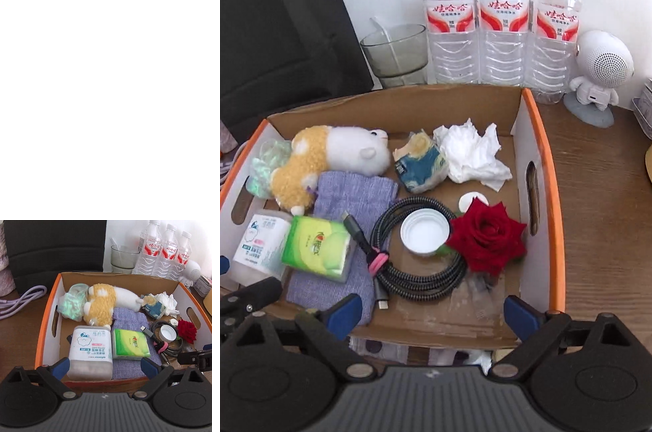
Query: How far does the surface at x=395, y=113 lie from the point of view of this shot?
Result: 256mm
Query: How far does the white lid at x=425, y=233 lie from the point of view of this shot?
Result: 207mm
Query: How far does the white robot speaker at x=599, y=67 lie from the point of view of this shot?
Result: 210mm
